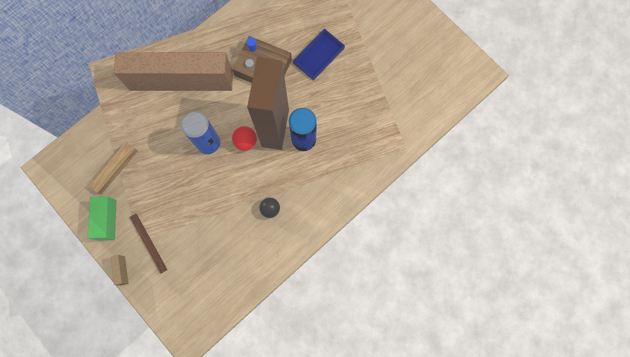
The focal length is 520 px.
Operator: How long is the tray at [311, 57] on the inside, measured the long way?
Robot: 0.10 metres
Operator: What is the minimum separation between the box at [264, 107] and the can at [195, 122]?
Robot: 0.09 metres
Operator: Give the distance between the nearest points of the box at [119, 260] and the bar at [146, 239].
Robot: 0.05 metres
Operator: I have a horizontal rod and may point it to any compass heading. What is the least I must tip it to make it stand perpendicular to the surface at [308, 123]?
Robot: 88 degrees
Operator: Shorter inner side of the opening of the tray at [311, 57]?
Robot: 0.05 metres
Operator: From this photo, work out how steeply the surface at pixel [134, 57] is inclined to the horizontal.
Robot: 0 degrees
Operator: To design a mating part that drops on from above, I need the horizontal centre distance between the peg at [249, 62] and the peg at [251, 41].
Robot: 0.04 metres
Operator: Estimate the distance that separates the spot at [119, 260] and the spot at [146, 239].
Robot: 0.07 metres
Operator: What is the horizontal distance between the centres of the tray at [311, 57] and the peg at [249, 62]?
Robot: 0.15 metres
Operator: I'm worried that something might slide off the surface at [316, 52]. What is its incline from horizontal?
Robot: 0 degrees
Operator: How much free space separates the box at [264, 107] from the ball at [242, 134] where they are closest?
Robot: 0.01 metres
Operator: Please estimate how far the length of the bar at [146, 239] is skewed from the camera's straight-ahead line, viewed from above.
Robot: 32 degrees
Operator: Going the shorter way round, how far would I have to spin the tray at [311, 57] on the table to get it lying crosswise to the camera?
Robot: 48 degrees
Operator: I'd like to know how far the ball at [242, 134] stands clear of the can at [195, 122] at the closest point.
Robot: 0.03 metres
